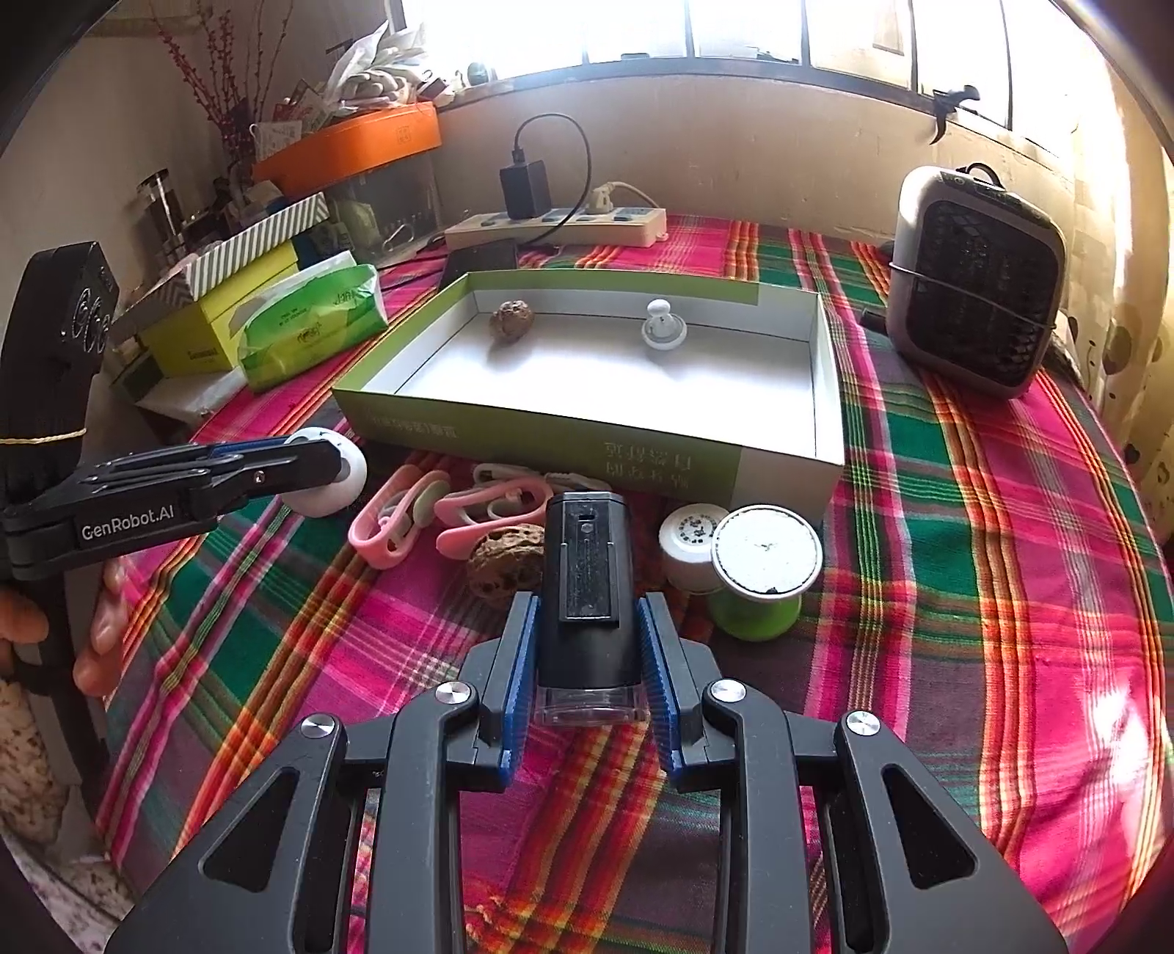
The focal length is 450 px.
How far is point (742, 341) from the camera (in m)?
0.25
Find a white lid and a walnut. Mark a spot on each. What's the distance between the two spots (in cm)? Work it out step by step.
White lid: at (768, 555), depth ~ 12.2 cm
Walnut: at (507, 561), depth ~ 14.1 cm
Gap in the image plane ~ 7.8 cm
Depth gap = 14.1 - 12.2 = 1.9 cm
Total distance = sqrt(gap in the image plane**2 + depth gap**2) = sqrt(7.8**2 + 1.9**2) = 8.0 cm
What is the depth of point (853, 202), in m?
0.39
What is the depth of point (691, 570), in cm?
13.9
